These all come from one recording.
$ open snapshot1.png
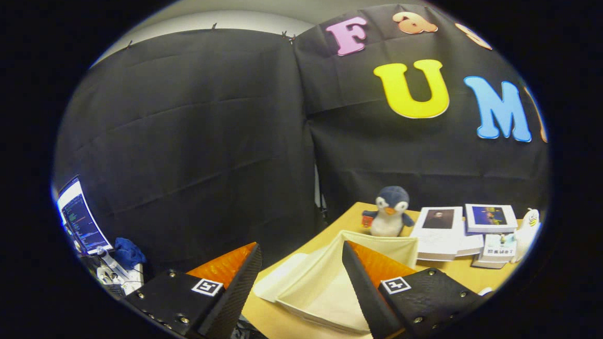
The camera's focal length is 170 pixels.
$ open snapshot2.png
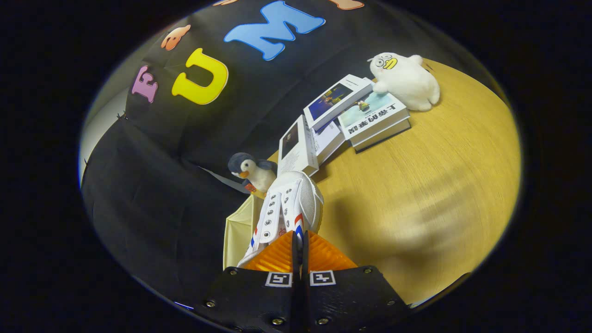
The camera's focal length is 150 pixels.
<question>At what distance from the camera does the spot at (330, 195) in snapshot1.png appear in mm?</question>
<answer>1150 millimetres</answer>
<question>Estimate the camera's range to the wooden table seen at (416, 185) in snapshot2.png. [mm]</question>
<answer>231 millimetres</answer>
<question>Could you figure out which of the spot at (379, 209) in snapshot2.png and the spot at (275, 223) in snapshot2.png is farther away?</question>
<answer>the spot at (379, 209) in snapshot2.png</answer>
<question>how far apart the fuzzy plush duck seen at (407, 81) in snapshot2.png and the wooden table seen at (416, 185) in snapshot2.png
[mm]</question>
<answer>260 millimetres</answer>
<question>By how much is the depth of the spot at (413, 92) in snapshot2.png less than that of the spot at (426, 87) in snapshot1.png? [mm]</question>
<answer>310 millimetres</answer>
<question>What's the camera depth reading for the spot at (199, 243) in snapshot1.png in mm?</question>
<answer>684 millimetres</answer>
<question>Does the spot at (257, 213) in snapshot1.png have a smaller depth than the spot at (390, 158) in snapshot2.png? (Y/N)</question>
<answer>N</answer>
